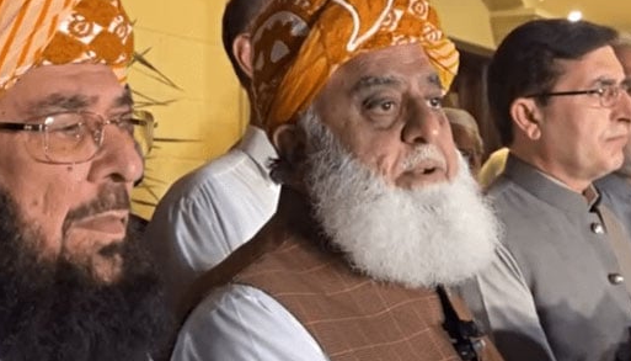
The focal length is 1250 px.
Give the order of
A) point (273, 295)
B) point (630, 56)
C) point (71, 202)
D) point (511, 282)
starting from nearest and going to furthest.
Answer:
1. point (71, 202)
2. point (273, 295)
3. point (511, 282)
4. point (630, 56)

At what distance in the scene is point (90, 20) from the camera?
1561 millimetres

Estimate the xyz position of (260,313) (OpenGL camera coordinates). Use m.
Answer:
(-0.08, -0.19, -1.74)

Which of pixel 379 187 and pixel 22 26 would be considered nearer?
pixel 22 26

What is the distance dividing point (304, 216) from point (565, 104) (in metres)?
0.86

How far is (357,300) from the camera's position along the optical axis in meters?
1.92

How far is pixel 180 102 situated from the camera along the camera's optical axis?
4.92m

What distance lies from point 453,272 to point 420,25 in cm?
41

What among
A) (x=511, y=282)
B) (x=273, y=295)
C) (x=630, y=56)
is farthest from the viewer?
(x=630, y=56)

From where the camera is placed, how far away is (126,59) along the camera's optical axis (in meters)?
1.62

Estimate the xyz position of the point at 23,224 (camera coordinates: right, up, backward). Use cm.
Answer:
(-35, -5, -148)

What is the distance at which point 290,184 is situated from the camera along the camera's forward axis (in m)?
2.06

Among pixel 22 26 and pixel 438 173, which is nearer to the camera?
pixel 22 26

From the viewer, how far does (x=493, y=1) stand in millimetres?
8477

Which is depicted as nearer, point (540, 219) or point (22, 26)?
point (22, 26)

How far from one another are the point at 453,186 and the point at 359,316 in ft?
1.03

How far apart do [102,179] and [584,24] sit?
145 centimetres

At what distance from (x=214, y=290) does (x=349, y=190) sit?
30 centimetres

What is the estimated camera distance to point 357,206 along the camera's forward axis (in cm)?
197

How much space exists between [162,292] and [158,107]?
10.5ft

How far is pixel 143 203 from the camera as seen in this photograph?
4.42m

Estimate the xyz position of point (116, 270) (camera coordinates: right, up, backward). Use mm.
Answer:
(-245, -110, -1532)

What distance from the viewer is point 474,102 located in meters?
8.91
